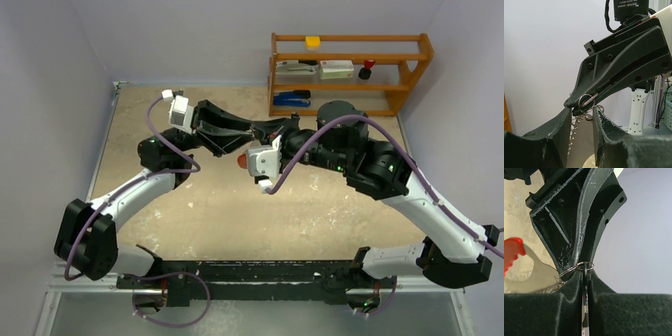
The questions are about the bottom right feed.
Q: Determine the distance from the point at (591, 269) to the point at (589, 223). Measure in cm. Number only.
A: 6.2
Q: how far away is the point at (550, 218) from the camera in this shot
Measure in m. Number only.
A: 0.149
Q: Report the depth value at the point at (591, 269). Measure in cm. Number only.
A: 12.9
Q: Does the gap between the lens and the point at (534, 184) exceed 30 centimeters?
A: yes
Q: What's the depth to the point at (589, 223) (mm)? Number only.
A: 166
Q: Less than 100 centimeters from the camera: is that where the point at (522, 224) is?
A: yes
